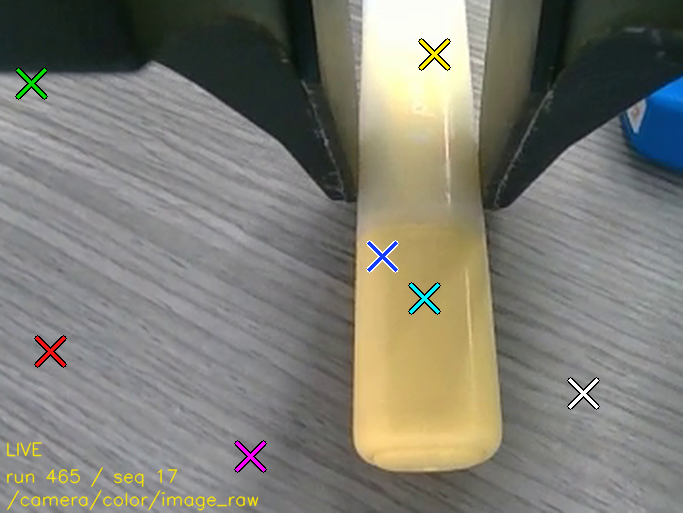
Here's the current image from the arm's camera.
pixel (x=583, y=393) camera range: 13.1 centimeters
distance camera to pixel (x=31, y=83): 18.6 centimeters
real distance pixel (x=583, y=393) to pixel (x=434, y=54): 7.3 centimeters
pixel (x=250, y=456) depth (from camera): 13.3 centimeters
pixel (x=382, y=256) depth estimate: 12.8 centimeters
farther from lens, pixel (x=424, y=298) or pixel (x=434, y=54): Pixel (x=434, y=54)
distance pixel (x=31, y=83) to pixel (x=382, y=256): 10.8 centimeters
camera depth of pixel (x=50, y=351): 14.9 centimeters
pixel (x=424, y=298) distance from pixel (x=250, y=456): 4.3 centimeters
